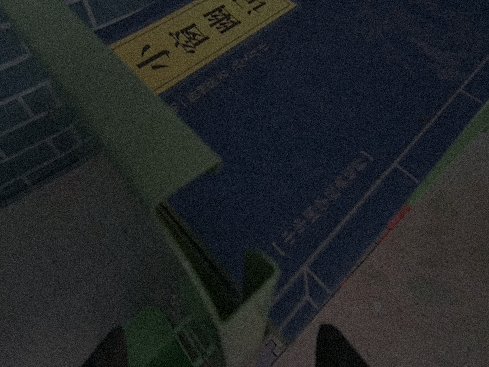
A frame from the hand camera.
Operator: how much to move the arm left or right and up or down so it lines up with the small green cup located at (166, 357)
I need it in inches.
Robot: Left by 2.1 inches, then down by 9.4 inches.
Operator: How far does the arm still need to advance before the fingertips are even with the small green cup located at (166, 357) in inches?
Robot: 5.9 inches.
